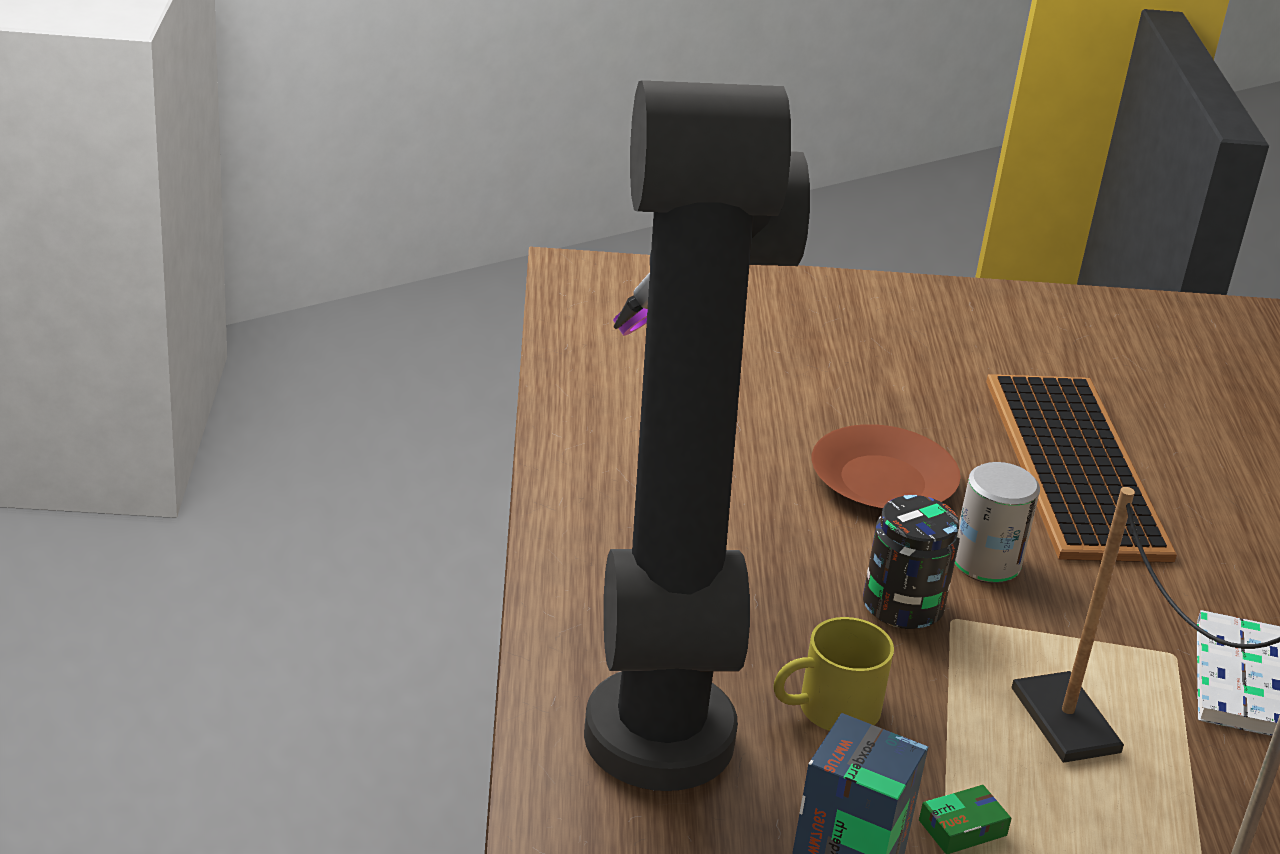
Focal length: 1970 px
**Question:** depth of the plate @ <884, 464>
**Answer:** About 2.24 m from the camera.

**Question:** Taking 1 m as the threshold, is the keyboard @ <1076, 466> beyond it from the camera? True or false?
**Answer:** True

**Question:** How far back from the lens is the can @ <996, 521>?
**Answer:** It's roughly 2.03 m from the lens.

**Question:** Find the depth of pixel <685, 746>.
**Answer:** It's about 1.77 m away.

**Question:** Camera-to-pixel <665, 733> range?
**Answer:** It's roughly 1.77 m from the lens.

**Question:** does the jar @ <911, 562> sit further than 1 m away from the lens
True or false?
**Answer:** True

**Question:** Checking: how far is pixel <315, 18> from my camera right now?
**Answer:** I'd estimate 3.90 m.

